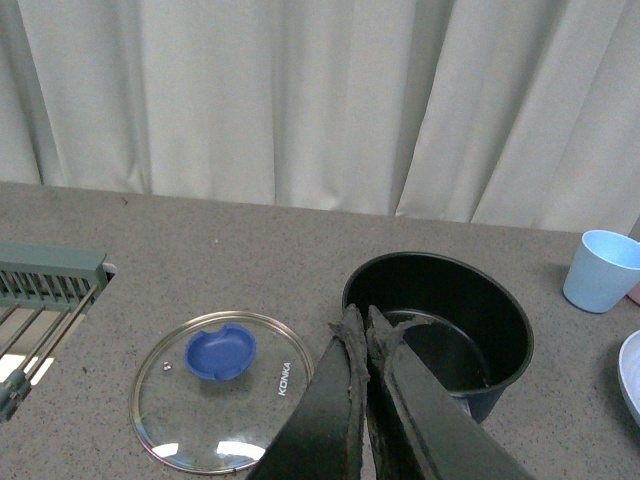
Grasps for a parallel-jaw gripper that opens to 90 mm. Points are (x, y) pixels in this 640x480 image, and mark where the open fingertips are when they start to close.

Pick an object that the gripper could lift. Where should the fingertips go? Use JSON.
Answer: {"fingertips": [[175, 380], [268, 363]]}

